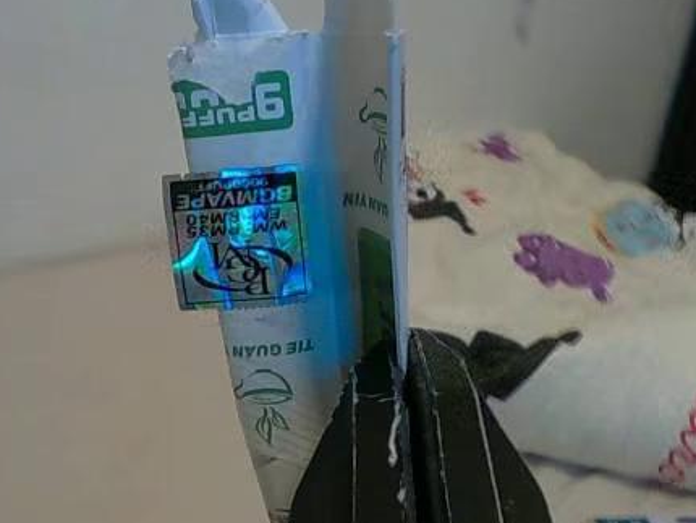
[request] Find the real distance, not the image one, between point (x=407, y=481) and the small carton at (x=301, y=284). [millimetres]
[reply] 49 mm.
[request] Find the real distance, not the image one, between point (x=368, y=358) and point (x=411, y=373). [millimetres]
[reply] 7 mm.
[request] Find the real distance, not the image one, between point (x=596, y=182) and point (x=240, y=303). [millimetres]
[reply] 947 mm.
